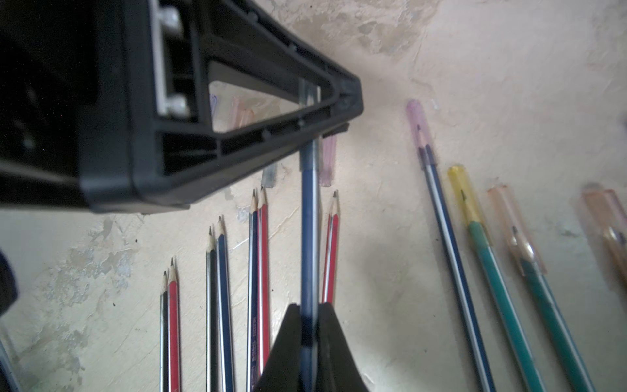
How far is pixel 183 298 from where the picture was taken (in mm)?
182

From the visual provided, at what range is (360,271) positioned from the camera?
146 mm

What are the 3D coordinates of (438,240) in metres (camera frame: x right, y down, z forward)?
(0.080, 0.027, 0.138)

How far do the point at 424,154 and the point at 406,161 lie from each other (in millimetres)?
12

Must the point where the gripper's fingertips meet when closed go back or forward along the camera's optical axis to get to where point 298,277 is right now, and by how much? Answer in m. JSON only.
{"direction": "forward", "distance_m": 0.062}

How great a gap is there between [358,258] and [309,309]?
0.071 metres

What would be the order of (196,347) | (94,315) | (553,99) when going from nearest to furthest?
1. (553,99)
2. (196,347)
3. (94,315)

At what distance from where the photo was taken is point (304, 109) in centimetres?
8.1

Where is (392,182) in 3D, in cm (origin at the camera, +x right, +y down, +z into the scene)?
(5.7, -0.8, 15.4)

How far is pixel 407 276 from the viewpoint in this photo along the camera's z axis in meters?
0.138

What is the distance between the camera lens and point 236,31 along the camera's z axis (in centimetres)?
7.6

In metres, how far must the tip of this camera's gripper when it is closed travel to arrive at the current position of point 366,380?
0.072

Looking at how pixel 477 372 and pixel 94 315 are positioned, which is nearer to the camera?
pixel 477 372

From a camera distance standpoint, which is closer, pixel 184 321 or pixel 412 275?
pixel 412 275

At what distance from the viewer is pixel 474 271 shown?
0.423ft

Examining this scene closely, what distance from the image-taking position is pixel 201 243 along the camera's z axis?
0.188 metres

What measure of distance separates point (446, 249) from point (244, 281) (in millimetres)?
141

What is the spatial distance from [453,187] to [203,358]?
210 mm

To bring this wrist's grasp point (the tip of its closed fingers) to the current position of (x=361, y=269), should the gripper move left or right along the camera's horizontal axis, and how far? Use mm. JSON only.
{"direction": "right", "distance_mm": 34}

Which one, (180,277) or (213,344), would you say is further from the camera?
(180,277)

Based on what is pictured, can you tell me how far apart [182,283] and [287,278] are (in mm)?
96

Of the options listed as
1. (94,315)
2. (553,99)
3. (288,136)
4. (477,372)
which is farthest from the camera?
(94,315)

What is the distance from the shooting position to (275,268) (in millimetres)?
164

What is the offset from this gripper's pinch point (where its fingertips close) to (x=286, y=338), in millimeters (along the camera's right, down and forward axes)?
(-9, -6, -22)

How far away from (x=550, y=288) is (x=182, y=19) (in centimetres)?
19.7

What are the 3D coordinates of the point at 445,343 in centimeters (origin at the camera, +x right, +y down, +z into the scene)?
(7.7, 7.9, 12.5)

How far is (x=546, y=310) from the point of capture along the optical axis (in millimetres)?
114
